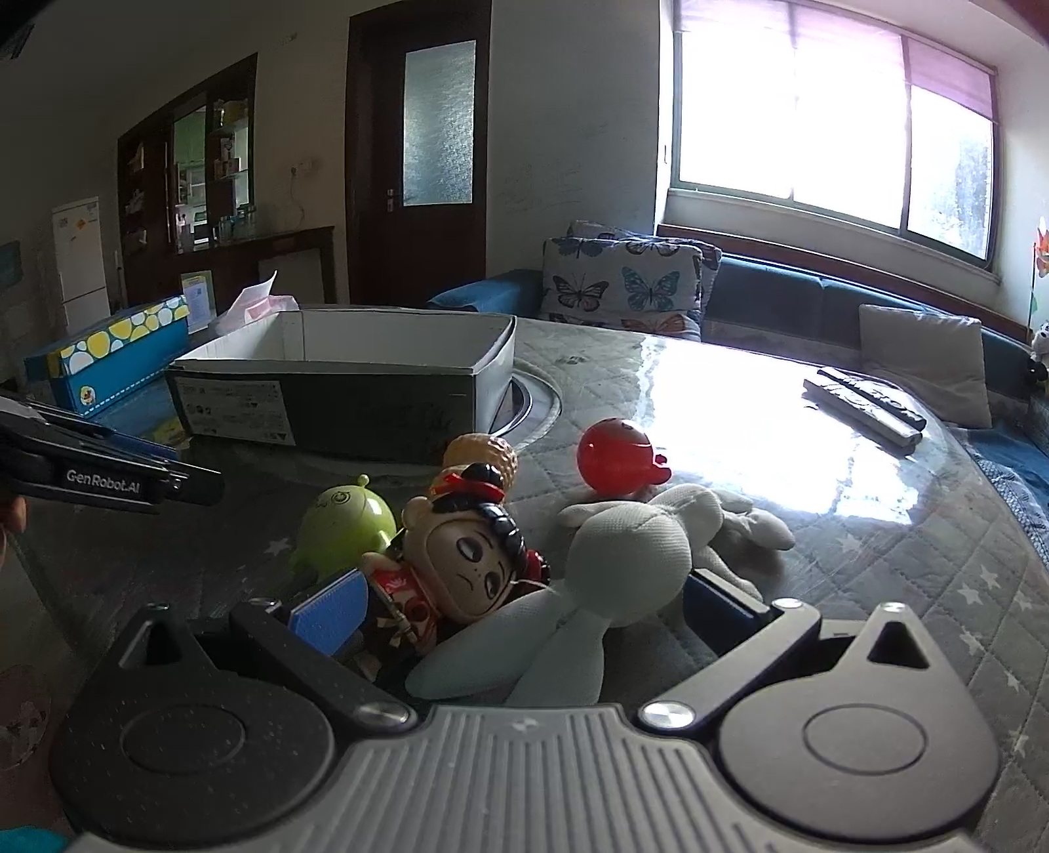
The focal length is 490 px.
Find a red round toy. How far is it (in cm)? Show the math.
Location: (620, 455)
Endpoints: (589, 487), (648, 437)
Size in pixels = √((648 − 589)² + (487 − 437)²) = 77 px
True size ≈ 4.7 cm
Distance from the camera = focal length × true size / size in pixels = 490 × 4.7 / 77 = 29.9 cm
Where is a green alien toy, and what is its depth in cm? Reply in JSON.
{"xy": [345, 518], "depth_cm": 21.0}
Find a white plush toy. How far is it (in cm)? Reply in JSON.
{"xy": [623, 558], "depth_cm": 18.7}
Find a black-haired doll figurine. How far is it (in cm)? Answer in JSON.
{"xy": [458, 563], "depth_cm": 18.7}
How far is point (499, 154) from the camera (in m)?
1.919
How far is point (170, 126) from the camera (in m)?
2.573
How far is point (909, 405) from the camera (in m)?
0.478
